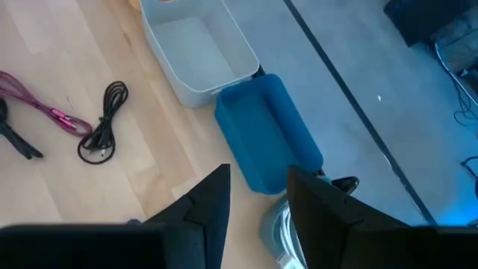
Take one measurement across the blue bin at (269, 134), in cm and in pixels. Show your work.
True size ≈ 13.4 cm
Edge pixels: (232, 151), (299, 115)
Size in pixels = √((299 − 232)² + (151 − 115)²) = 76 px
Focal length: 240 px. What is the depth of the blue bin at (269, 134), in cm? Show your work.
Depth = focal length × true size ÷ size in pixels = 240 × 13.4 ÷ 76 = 42.3 cm
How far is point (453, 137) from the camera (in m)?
2.044
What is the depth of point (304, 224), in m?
0.086
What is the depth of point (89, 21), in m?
0.416
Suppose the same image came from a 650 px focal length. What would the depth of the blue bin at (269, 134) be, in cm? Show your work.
Depth = focal length × true size ÷ size in pixels = 650 × 13.4 ÷ 76 = 114.6 cm
